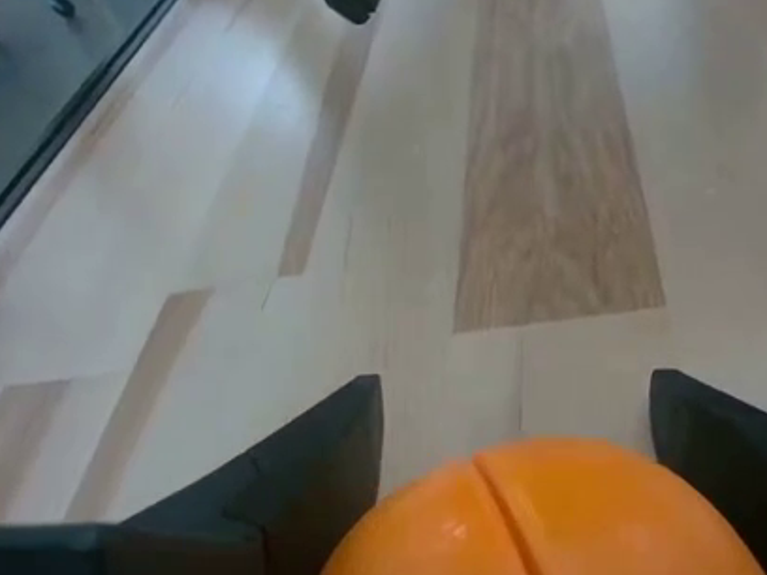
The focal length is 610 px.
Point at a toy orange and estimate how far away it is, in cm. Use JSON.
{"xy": [555, 532], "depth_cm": 5.4}
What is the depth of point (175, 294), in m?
0.169
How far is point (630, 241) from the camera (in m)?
0.135
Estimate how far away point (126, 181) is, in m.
0.218
